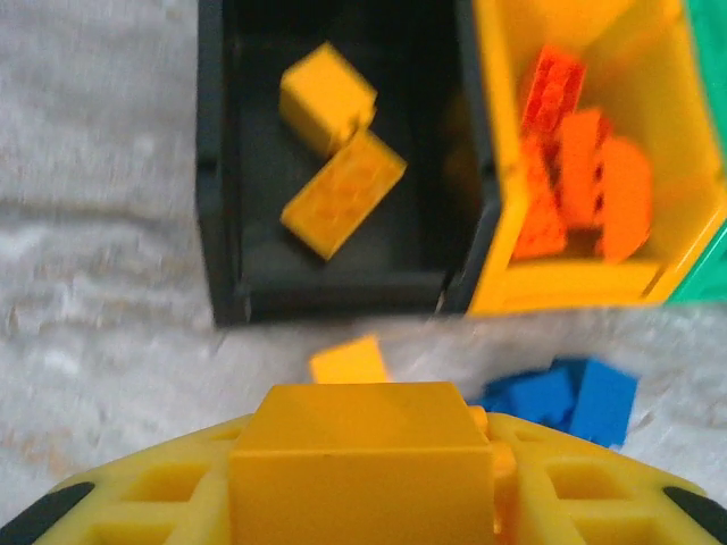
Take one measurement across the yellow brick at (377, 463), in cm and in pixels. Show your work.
Physical size ~ 3.5 cm
Opposite edges: (230, 463), (492, 463)
Size in pixels = 492 - 230 = 262 px
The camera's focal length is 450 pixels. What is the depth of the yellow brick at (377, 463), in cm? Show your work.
Distance from the camera = focal length * physical size / size in pixels = 450 * 3.5 / 262 = 6.0 cm
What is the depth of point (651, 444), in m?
0.264
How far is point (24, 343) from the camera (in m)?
0.205
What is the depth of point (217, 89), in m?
0.167
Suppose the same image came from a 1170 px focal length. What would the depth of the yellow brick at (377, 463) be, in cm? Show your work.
Distance from the camera = focal length * physical size / size in pixels = 1170 * 3.5 / 262 = 15.6 cm
